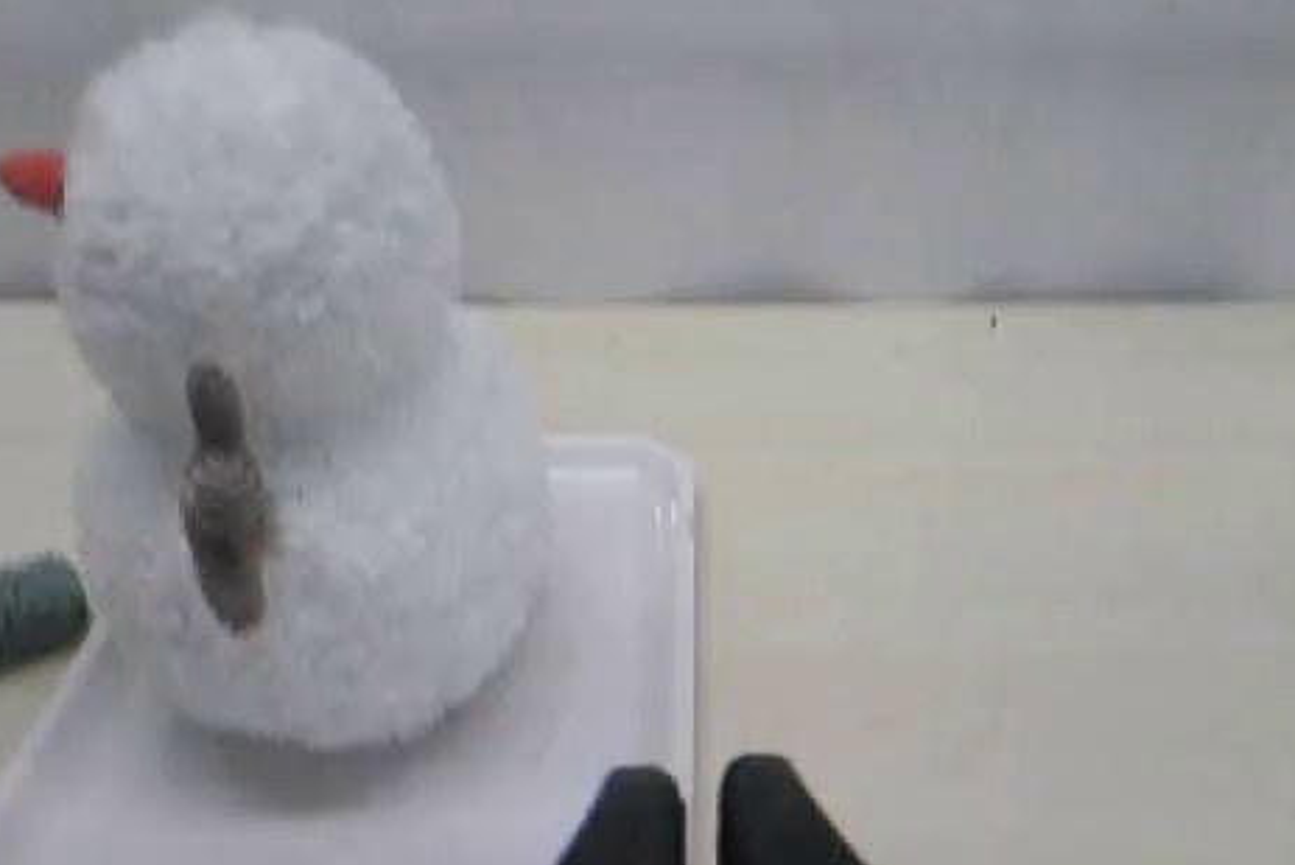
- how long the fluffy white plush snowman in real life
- 0.190 m.
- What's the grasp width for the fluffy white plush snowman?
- 0.103 m.
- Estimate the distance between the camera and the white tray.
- 0.382 m.
